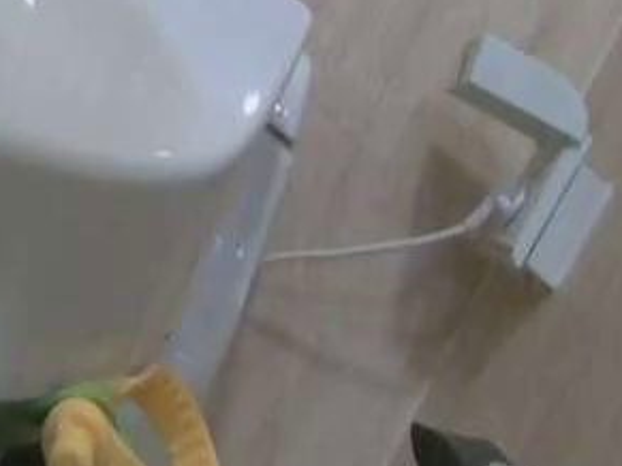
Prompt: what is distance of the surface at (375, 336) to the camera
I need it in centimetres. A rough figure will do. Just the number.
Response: 78

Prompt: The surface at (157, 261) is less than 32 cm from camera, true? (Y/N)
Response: Y

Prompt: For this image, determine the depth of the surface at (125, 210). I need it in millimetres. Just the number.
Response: 173

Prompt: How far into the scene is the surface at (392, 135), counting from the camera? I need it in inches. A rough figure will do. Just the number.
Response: 31

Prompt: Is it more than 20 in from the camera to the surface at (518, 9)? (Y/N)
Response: Y

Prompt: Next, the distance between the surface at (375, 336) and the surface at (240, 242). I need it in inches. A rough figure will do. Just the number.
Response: 11

